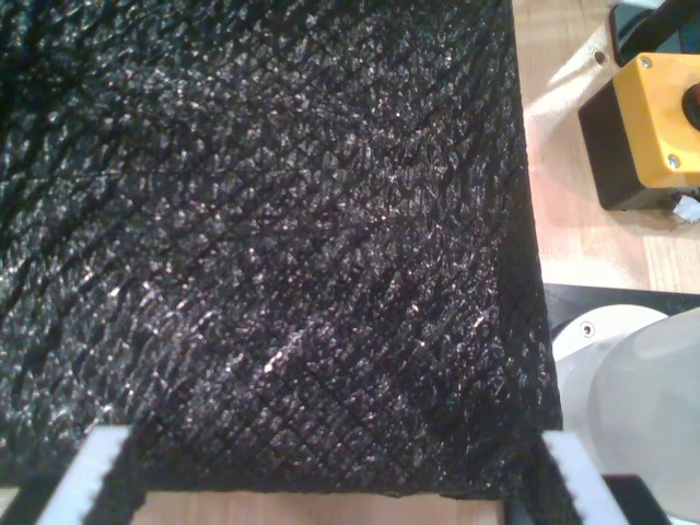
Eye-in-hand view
What's the camera depth reading for the yellow button box seen at x=645, y=126?
It's roughly 350 mm from the lens.
Depth estimate for point x=574, y=251, please.
Roughly 382 mm from the viewpoint.
i need the depth for point x=319, y=152
Looks like 250 mm.
Tell me how far it is between the yellow button box seen at x=645, y=126 and point x=15, y=89.
Approximately 293 mm.
Is it point x=302, y=364 or point x=506, y=249 that's closer to the camera?
The closer one is point x=302, y=364.
Estimate how far from the lens point x=15, y=89 is.
I'd say 226 mm.
Could you estimate how far point x=208, y=229 is from the camera?
223 mm or so.
